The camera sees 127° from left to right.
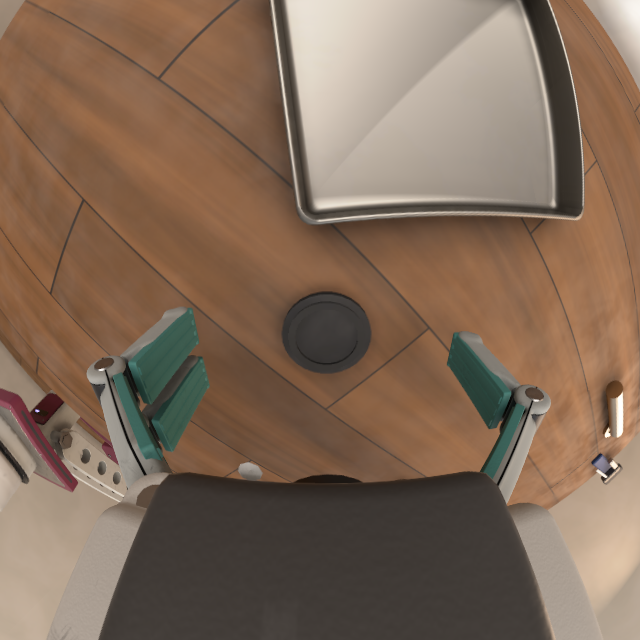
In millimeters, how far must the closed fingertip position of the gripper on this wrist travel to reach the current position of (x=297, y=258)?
53

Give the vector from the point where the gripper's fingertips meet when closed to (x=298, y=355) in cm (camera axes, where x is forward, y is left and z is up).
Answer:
(3.8, 1.5, -0.7)

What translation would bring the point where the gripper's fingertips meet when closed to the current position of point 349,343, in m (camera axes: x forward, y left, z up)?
(0.036, -0.015, 0.000)

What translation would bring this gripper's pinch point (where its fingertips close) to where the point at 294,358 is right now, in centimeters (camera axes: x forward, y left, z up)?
(4.1, 1.8, -0.9)

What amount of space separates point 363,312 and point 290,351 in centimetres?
4.9

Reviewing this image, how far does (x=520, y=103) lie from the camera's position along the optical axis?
0.104 metres

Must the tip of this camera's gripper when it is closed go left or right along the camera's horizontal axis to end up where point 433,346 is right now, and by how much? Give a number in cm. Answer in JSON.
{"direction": "right", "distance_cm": 7.0}

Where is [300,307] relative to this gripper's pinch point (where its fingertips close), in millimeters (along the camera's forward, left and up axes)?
(27, 13, 21)

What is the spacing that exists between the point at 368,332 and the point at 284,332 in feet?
0.158

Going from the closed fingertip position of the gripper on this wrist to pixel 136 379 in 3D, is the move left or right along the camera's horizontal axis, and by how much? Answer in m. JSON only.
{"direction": "left", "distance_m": 0.065}

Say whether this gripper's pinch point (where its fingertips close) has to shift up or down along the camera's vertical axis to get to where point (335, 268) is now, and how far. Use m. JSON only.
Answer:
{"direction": "up", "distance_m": 0.042}

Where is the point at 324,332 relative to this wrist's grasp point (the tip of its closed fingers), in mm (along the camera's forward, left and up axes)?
(33, 0, 7)

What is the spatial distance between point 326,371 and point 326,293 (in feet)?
0.165

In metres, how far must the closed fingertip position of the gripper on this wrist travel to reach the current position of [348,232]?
0.062

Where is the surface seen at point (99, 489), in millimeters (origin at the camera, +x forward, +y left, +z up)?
(548, 621, -477)

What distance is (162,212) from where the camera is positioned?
0.140 m

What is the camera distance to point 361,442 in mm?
212

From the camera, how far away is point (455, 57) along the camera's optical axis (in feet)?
0.317

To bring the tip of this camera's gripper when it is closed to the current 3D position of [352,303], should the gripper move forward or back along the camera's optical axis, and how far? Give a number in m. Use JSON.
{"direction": "forward", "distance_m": 0.025}

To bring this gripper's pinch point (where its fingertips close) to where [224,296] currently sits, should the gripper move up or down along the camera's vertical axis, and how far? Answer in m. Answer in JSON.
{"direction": "up", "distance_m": 0.028}
